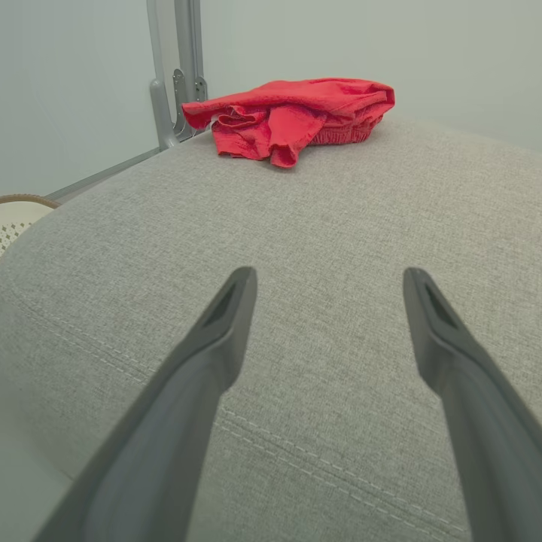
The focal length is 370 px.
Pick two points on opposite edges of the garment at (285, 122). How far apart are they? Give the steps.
Actual span ≈ 20.1 cm
Edge pixels: (215, 141), (394, 95)
Apparent span = sqrt((394 - 215)^2 + (141 - 95)^2) = 185 px
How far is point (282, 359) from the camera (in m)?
0.206
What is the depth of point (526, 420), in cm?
6.2
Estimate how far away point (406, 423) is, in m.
0.187
